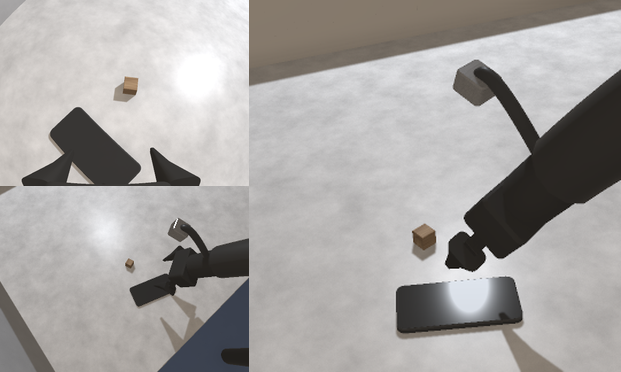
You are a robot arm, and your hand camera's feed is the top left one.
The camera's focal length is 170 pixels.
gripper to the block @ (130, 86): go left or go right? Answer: right
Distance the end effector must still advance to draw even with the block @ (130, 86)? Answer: about 11.1 cm
